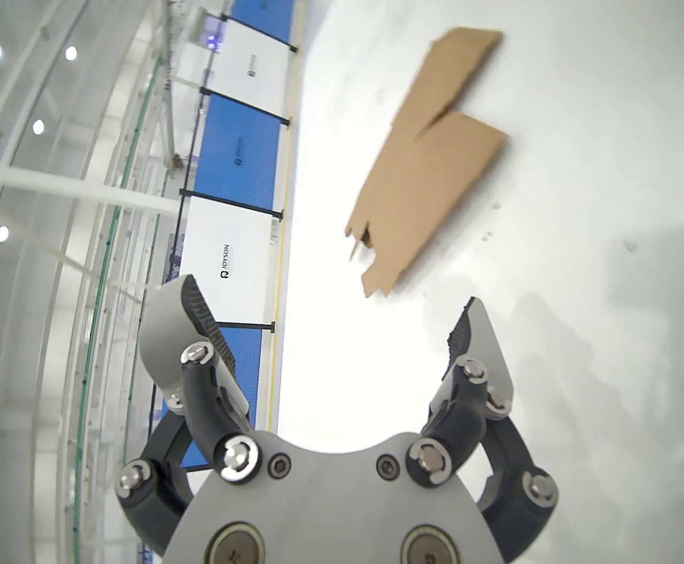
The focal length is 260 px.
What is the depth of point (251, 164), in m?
3.048
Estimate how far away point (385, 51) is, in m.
0.316
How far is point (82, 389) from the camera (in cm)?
416.2
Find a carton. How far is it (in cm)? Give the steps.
Location: (428, 170)
Edge pixels: (366, 296), (499, 32)
Span in pixels = √((499 − 366)² + (296 − 32)²) = 296 px
Real span ≈ 23.9 cm
Depth = focal length × real span / span in pixels = 260 × 23.9 / 296 = 21.0 cm
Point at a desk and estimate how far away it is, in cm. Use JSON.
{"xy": [577, 277], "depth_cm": 12.5}
